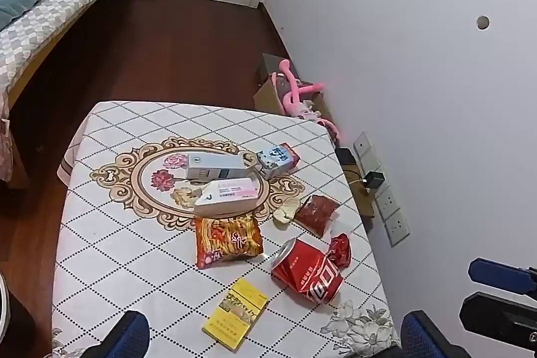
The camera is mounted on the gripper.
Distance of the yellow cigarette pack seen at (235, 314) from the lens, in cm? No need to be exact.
42 centimeters

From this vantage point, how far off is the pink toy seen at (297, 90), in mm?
1259 millimeters

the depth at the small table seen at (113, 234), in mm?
422 millimeters

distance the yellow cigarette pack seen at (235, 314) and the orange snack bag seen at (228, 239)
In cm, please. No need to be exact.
12 centimeters

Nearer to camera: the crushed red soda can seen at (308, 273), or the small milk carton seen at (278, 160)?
the crushed red soda can

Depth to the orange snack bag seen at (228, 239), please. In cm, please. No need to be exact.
47 centimeters

